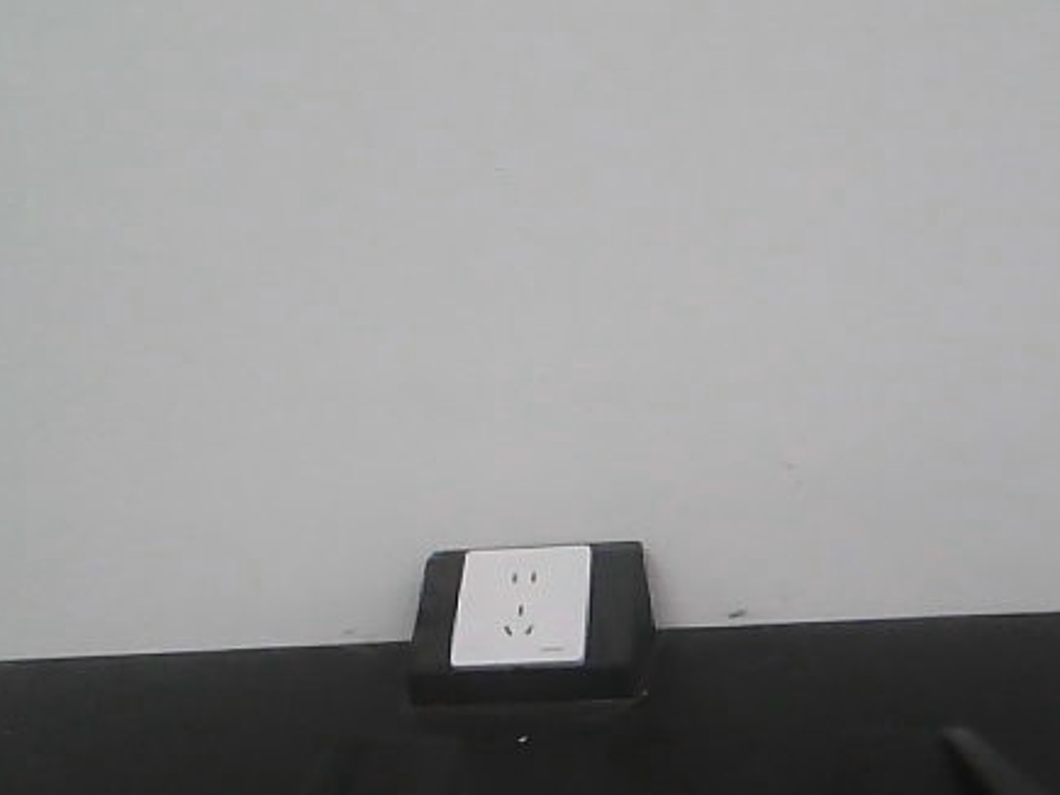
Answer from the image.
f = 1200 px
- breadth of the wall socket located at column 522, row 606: 87 mm.
